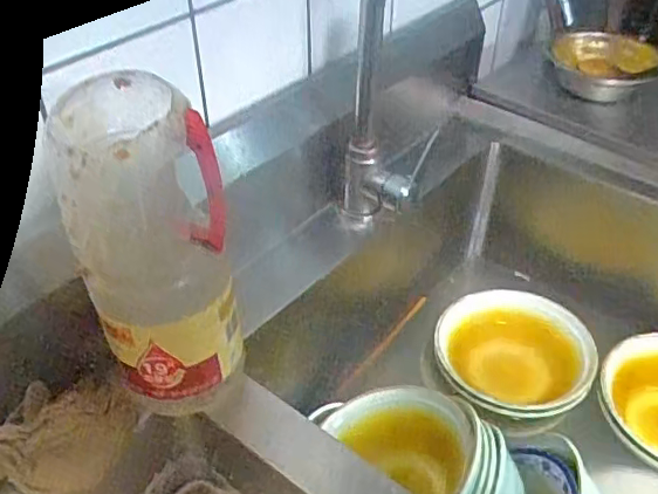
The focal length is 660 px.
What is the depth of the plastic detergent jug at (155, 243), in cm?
49.3
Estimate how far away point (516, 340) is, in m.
0.819
